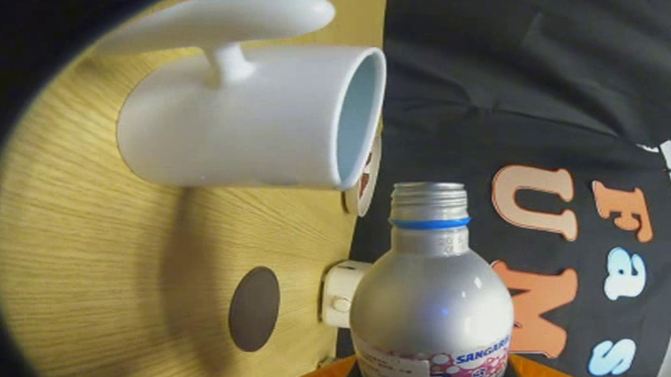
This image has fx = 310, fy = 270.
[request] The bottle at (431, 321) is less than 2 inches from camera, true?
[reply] no
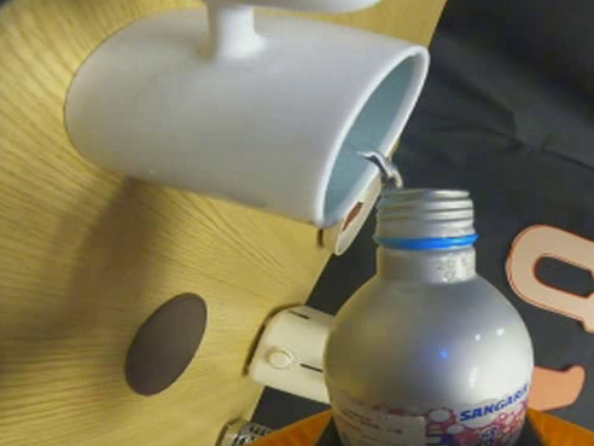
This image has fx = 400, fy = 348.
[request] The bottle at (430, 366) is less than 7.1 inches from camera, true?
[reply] yes
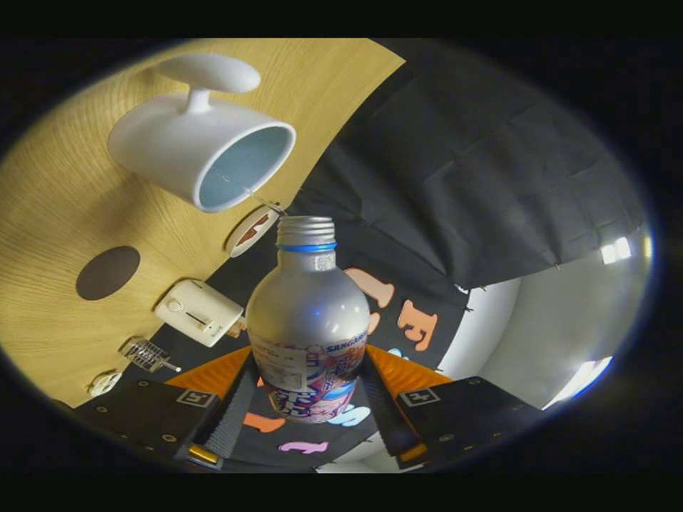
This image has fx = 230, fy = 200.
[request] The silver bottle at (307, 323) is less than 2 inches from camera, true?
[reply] no
